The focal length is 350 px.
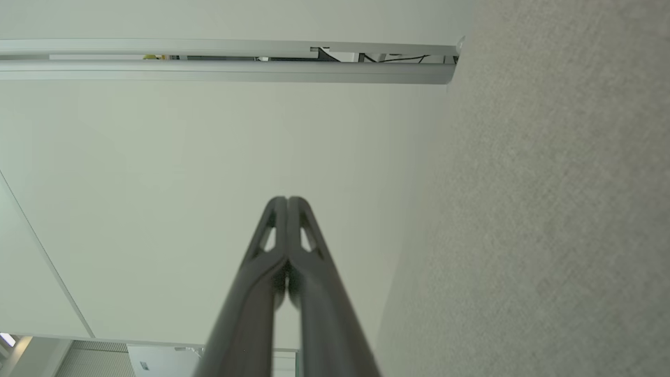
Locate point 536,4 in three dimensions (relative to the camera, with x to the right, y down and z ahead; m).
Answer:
(0.125, -0.115, 0.225)

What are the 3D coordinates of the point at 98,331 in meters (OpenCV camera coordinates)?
(-0.867, 0.528, 1.145)

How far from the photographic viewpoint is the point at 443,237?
0.358 metres

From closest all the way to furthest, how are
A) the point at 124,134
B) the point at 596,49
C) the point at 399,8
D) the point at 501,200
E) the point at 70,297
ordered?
the point at 596,49
the point at 501,200
the point at 399,8
the point at 124,134
the point at 70,297

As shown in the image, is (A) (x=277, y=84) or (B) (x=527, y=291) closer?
(B) (x=527, y=291)

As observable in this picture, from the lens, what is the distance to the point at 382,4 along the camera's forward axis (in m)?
0.595

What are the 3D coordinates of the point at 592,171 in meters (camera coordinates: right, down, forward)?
(0.123, -0.008, 0.178)

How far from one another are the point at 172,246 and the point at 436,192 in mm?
792

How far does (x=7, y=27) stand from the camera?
0.590 metres

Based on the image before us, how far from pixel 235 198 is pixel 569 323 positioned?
0.737 m

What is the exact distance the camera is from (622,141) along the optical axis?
0.162 m

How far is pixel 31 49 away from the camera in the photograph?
60.7 cm

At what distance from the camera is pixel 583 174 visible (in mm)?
183

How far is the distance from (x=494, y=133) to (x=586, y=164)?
3.59 inches

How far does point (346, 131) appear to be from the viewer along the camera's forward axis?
732mm

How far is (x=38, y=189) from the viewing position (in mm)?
801

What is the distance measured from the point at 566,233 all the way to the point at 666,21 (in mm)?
103

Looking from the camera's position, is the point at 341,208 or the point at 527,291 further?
the point at 341,208

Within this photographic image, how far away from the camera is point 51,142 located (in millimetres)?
726

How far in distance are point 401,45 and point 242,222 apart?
1.803 feet

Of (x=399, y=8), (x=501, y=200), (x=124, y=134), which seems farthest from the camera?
(x=124, y=134)

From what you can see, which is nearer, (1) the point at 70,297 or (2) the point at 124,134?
(2) the point at 124,134

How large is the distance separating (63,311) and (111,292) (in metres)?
0.253
